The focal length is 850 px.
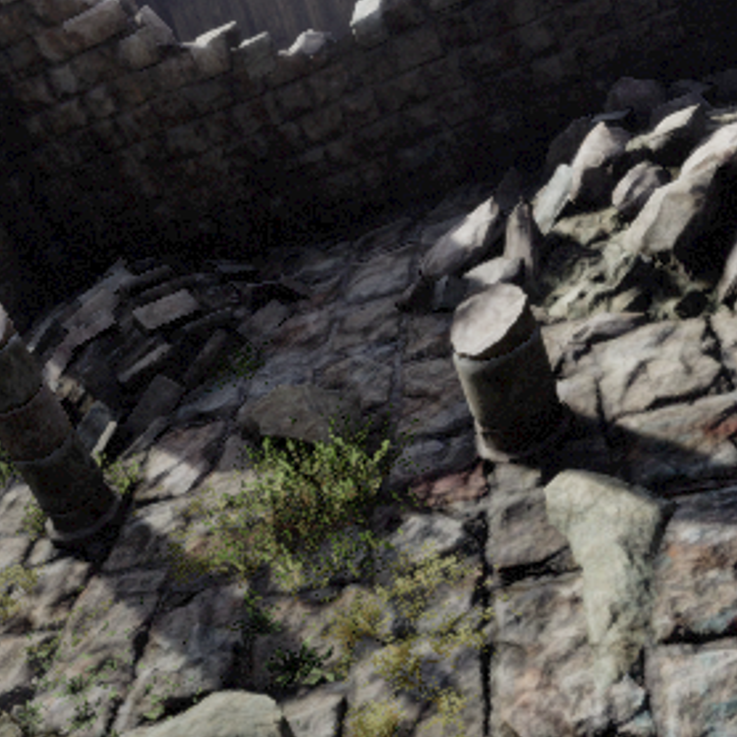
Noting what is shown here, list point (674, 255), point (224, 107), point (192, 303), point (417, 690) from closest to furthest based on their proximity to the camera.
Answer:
1. point (417, 690)
2. point (674, 255)
3. point (192, 303)
4. point (224, 107)

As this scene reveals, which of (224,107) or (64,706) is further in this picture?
(224,107)

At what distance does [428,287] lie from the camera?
8.99 metres

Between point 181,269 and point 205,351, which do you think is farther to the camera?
point 181,269

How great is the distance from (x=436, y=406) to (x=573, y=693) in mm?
2933

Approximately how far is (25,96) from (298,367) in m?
5.39

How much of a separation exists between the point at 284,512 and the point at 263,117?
588cm

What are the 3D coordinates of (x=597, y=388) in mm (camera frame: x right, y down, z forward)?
(1619, 157, 6784)

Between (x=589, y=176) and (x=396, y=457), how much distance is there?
337 centimetres

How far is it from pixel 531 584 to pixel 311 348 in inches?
160

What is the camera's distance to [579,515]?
18.5ft

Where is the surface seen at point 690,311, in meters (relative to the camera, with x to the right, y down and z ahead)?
(2.36, -0.42, 7.15)

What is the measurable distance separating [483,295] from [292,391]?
6.96 feet

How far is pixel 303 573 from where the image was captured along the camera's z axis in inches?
241

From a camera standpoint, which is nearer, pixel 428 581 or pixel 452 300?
pixel 428 581

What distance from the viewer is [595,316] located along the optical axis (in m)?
7.35

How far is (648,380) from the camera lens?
263 inches

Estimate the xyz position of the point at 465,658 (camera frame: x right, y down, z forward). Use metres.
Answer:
(0.52, 1.69, 5.10)

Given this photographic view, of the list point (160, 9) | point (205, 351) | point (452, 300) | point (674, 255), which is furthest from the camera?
point (160, 9)

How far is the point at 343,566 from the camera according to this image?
19.9 feet

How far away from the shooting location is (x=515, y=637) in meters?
5.13

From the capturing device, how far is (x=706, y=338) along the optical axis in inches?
271

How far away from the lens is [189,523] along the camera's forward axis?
7.02 m
